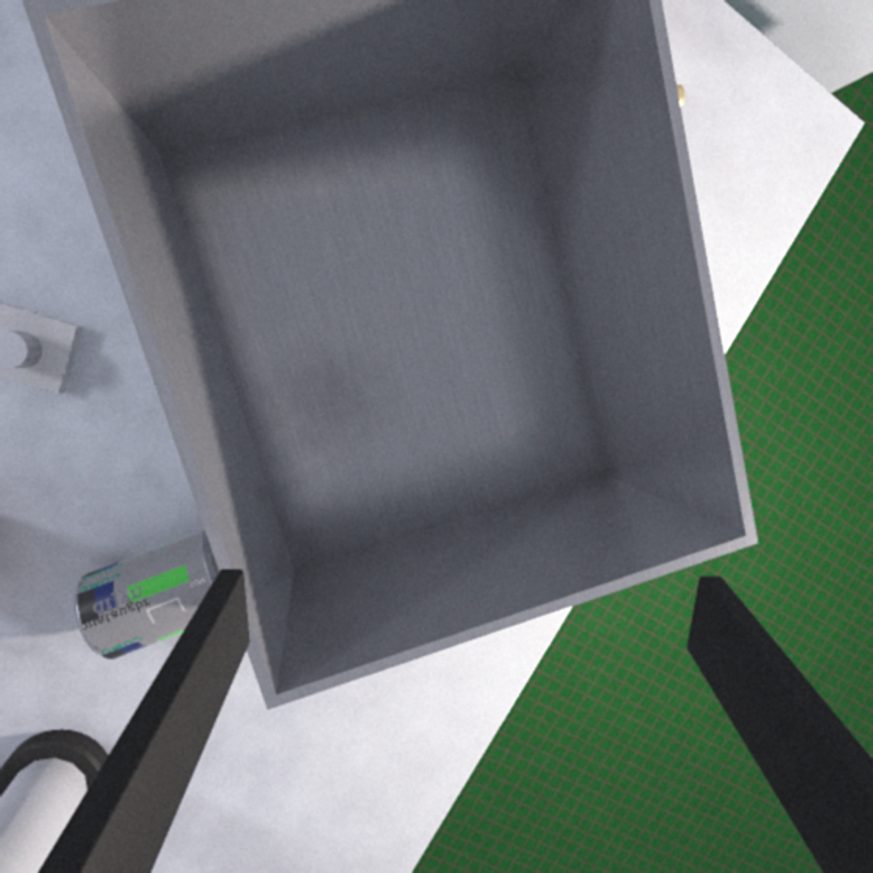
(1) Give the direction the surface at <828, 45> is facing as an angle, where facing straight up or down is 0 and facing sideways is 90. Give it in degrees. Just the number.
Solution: 90
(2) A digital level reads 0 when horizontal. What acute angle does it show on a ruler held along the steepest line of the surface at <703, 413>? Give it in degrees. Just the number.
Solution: 90
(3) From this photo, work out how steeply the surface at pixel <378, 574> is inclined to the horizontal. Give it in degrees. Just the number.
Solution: 90
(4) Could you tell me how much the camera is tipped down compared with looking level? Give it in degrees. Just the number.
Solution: 77
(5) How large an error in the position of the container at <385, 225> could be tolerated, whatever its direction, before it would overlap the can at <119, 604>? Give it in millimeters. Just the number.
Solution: 39
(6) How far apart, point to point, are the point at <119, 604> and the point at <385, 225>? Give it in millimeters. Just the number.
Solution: 379
